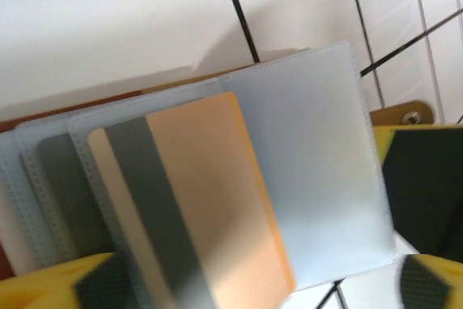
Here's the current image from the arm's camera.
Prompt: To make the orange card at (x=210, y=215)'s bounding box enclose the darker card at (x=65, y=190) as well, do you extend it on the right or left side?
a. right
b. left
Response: b

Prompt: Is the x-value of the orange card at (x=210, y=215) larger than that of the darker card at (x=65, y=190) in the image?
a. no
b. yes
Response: b

